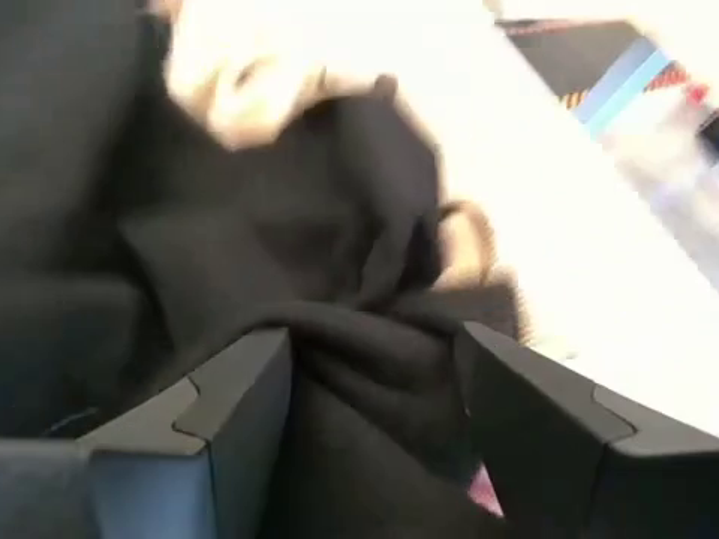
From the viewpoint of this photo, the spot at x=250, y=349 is 0.084 m away.
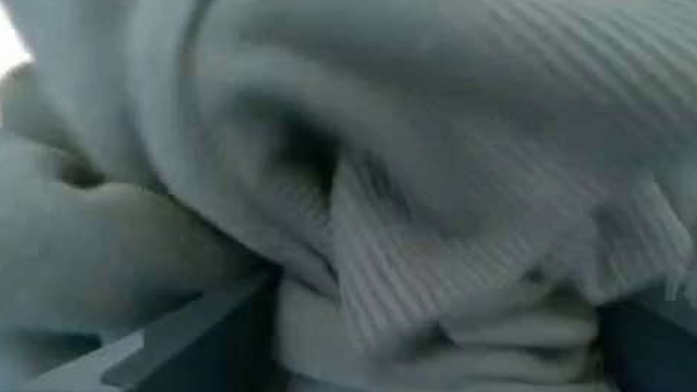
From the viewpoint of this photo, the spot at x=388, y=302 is 0.079 m away.
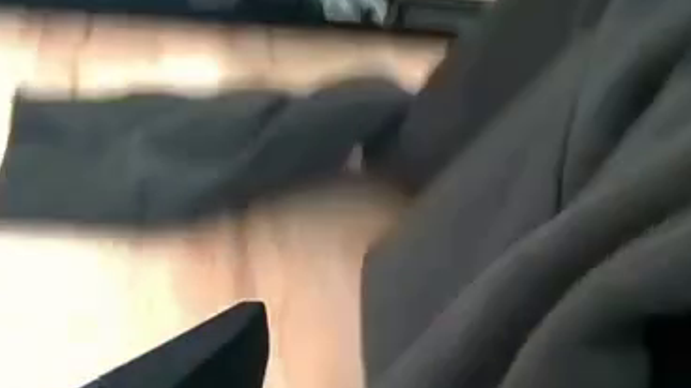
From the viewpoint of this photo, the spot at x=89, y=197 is 0.311 m away.
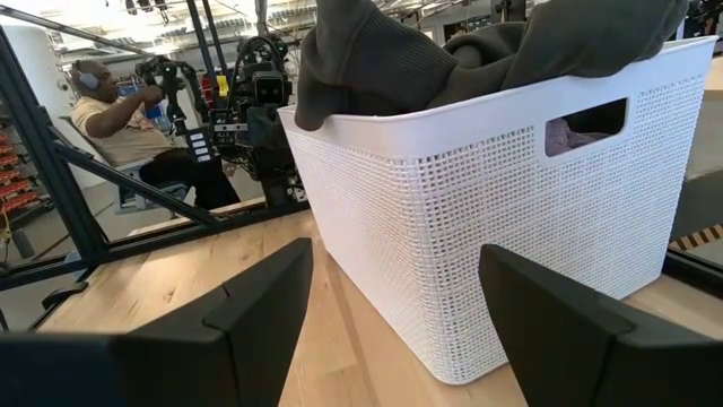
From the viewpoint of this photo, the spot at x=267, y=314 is 0.072 m away.
